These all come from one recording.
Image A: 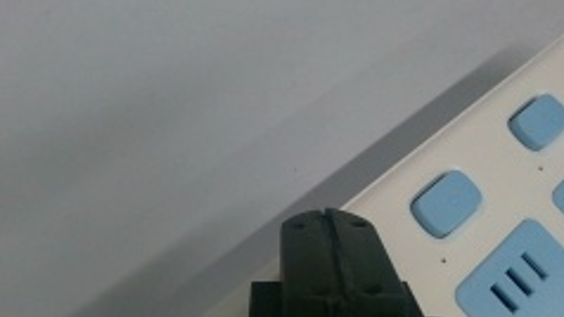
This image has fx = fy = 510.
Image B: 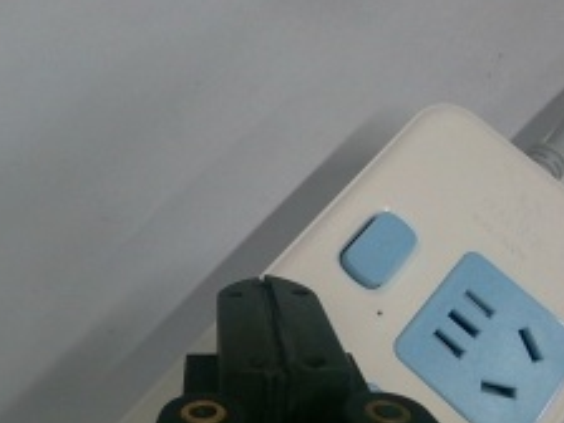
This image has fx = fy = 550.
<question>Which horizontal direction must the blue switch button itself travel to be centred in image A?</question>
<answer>Left.</answer>
